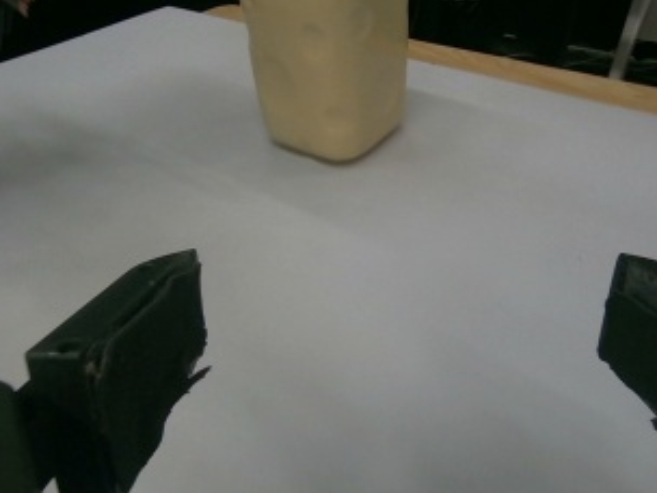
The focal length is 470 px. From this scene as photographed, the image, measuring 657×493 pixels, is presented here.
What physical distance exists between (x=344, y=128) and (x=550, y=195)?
130 mm

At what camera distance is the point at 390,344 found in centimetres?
20.7

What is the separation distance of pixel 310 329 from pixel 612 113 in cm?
28.7

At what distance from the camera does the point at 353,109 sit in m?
0.28

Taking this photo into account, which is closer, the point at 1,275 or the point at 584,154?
the point at 1,275

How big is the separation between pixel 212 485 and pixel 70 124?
338 mm

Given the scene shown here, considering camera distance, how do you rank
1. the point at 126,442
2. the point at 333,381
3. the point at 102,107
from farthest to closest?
the point at 102,107
the point at 333,381
the point at 126,442

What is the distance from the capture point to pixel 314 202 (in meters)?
0.29

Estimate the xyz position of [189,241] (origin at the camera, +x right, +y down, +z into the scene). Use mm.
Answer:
(-79, -3, 272)

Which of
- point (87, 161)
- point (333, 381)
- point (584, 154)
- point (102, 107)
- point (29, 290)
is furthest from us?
point (102, 107)

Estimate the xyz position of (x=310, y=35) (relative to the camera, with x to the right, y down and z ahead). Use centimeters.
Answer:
(-1.0, -11.5, 25.8)

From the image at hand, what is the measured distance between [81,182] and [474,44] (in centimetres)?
179.8

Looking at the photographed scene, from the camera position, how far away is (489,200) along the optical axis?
0.28 m

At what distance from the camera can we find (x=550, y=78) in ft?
1.42

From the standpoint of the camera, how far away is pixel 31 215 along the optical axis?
0.996 ft

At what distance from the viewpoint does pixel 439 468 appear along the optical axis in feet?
0.54

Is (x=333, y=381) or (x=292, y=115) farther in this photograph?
(x=292, y=115)

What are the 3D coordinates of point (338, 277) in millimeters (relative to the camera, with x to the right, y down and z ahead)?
(5, 16, 240)

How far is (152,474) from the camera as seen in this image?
0.574 ft

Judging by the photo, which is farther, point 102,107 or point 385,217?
point 102,107

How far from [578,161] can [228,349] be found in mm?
245

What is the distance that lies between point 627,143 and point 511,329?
0.19 m

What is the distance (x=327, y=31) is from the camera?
0.25 metres
